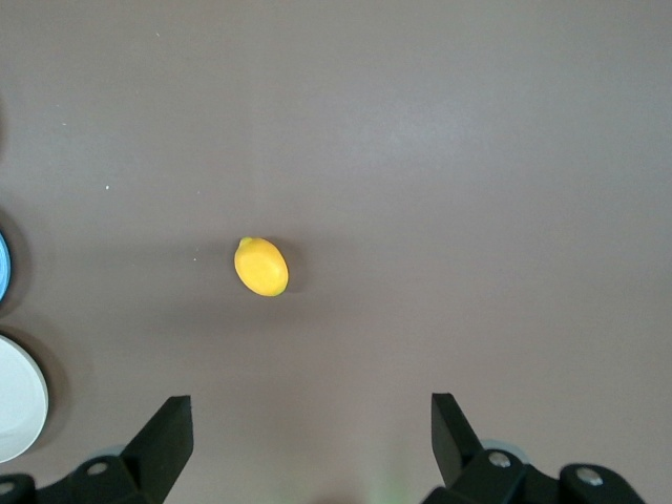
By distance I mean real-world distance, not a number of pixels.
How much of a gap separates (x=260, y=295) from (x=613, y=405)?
57.1 cm

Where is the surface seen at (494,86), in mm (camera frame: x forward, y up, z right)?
(544, 225, 209)

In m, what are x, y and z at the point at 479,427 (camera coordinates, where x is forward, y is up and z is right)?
(0.636, -0.274, 0.221)

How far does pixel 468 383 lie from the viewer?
623 mm

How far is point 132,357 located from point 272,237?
11.42 inches

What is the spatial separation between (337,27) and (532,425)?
0.655 metres

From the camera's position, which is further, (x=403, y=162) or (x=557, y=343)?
(x=557, y=343)

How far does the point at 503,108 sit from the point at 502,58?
65mm

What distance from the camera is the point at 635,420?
0.630 meters

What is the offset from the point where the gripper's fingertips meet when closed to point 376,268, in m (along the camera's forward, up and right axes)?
(0.428, 0.039, 0.066)

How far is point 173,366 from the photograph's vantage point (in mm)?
624

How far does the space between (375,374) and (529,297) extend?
0.257 meters

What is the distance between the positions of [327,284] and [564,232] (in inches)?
13.74

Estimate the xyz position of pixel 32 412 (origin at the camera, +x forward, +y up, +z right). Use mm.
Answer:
(623, -245, -474)

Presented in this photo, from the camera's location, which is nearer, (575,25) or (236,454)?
(575,25)

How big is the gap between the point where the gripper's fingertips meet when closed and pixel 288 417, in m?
0.517

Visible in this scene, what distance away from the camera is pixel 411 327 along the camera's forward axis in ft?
1.993

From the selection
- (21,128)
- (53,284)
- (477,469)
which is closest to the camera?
(477,469)

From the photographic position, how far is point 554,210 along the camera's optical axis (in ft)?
1.880

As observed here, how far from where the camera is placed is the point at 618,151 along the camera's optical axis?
0.557 metres

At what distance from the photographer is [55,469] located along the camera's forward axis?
2.164 ft

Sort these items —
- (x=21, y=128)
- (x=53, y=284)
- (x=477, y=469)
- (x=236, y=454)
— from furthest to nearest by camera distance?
1. (x=236, y=454)
2. (x=53, y=284)
3. (x=21, y=128)
4. (x=477, y=469)

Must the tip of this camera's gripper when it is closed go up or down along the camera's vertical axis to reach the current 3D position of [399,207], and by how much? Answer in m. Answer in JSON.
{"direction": "up", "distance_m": 0.125}

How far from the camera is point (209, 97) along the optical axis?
1.810ft

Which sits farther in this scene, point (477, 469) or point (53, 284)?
point (53, 284)

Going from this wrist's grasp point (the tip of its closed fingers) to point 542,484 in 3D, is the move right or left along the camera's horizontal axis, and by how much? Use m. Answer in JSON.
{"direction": "right", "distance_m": 0.062}

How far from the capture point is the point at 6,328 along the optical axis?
61.6 cm
